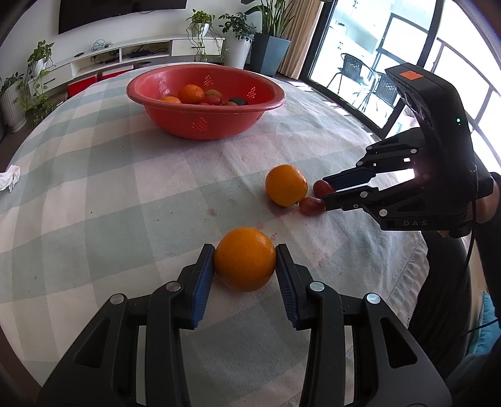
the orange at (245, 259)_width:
3.8cm
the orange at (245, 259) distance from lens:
10.0cm
